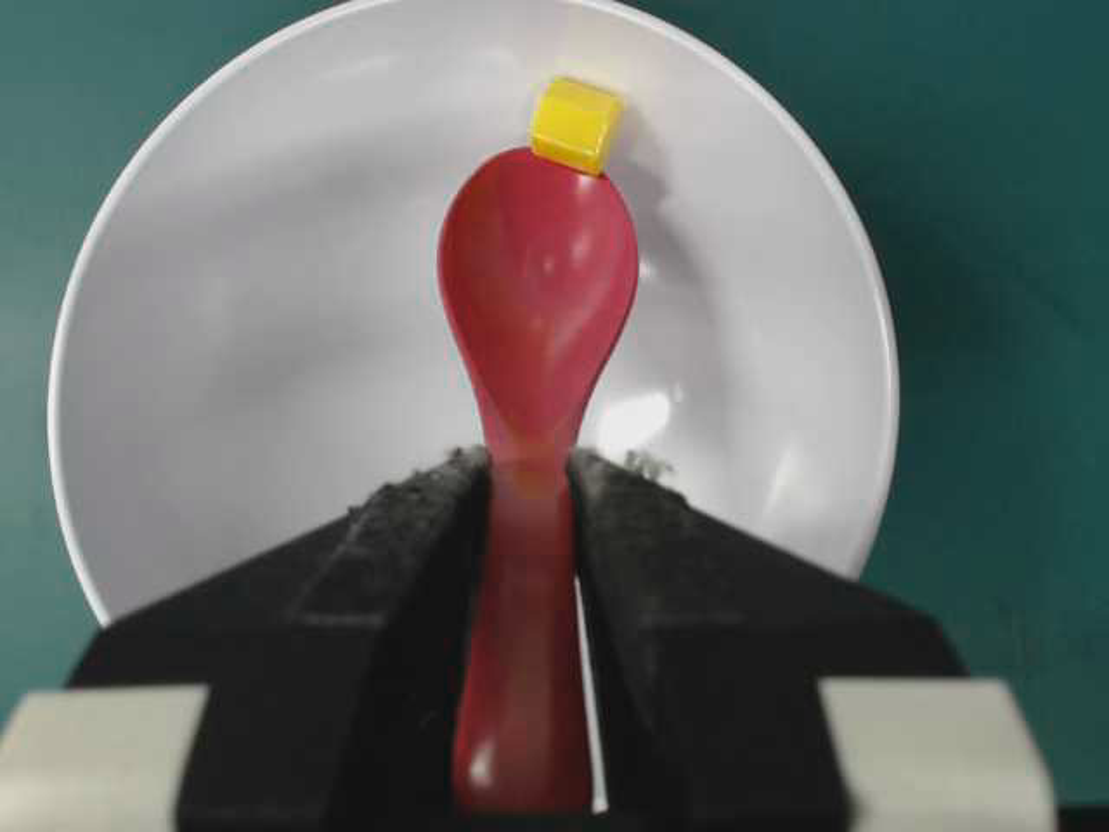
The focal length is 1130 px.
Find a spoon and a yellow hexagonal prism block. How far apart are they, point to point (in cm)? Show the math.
Spoon: at (534, 331), depth ≈ 18.4 cm
Yellow hexagonal prism block: at (576, 122), depth ≈ 19.8 cm
Offset in the image plane ≈ 3.9 cm
Depth offset = 19.8 - 18.4 = 1.4 cm
Total distance = sqrt(offset in the image plane^2 + depth offset^2) = sqrt(3.9^2 + 1.4^2) = 4.1 cm
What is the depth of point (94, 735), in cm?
7.2
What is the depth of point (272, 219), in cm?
22.9
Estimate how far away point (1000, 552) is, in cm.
25.4
